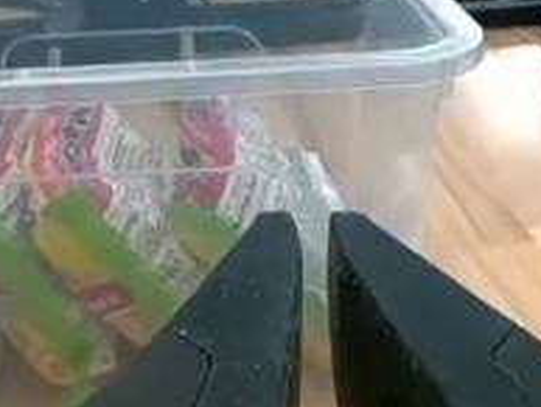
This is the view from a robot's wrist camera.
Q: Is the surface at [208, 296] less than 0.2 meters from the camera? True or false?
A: True
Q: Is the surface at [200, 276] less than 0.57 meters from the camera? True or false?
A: True
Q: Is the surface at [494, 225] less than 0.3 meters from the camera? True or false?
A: False
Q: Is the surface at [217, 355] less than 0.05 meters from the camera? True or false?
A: False
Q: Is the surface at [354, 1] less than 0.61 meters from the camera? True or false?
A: True
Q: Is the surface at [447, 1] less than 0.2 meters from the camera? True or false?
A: False
